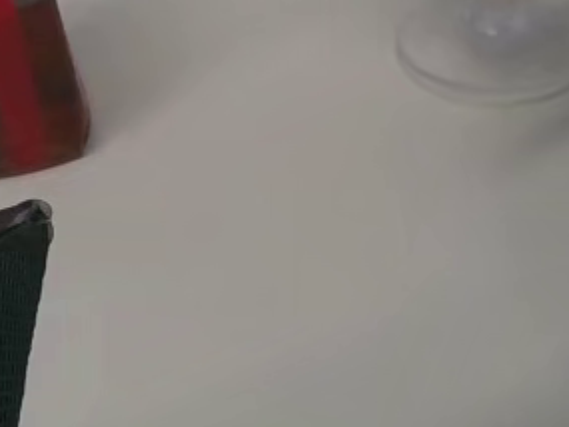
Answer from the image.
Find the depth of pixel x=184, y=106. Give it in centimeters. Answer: 28.3 centimeters
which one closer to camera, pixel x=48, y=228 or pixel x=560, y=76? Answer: pixel x=48, y=228
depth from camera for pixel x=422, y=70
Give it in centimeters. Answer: 28.8 centimeters
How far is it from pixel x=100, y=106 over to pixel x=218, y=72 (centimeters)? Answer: 4.6 centimeters
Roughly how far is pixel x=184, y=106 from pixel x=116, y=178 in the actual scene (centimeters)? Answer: 3.9 centimeters
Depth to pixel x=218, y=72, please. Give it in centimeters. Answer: 29.5 centimeters
